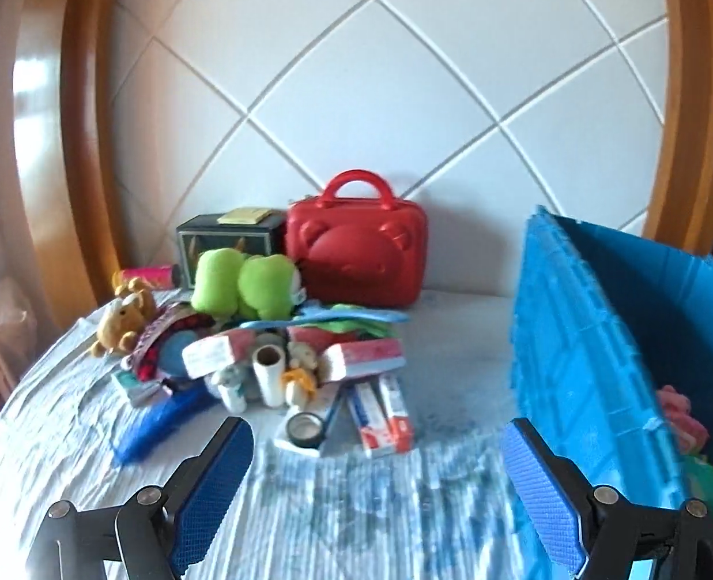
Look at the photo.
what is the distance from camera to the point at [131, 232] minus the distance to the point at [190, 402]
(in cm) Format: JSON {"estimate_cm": 43.7}
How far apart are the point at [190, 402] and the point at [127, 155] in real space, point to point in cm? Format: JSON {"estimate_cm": 78.4}
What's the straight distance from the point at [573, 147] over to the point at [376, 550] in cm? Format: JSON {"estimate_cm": 90.3}
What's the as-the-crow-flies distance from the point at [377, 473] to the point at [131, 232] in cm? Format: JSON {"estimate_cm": 101.4}
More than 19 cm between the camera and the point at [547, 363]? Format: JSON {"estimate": true}
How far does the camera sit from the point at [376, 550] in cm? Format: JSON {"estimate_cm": 33.5}
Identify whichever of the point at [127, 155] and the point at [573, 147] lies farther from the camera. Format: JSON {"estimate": "point at [127, 155]"}
